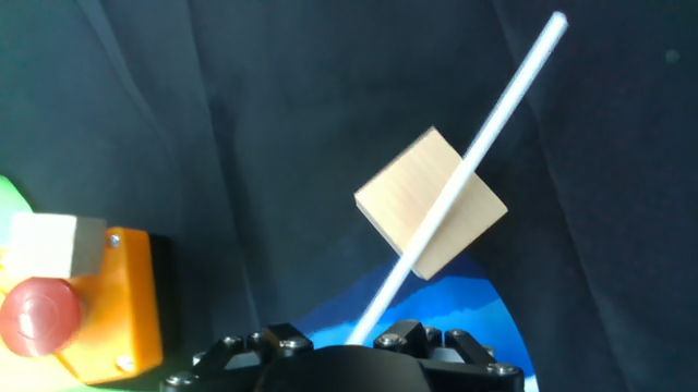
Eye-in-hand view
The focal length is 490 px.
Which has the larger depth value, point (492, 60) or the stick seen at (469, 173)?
point (492, 60)
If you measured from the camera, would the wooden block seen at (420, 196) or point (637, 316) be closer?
wooden block seen at (420, 196)
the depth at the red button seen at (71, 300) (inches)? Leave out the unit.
9.4
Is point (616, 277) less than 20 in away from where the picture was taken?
yep
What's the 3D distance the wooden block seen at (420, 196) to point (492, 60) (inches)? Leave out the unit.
5.1
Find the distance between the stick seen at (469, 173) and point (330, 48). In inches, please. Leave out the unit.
5.5
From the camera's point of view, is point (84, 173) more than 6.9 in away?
yep
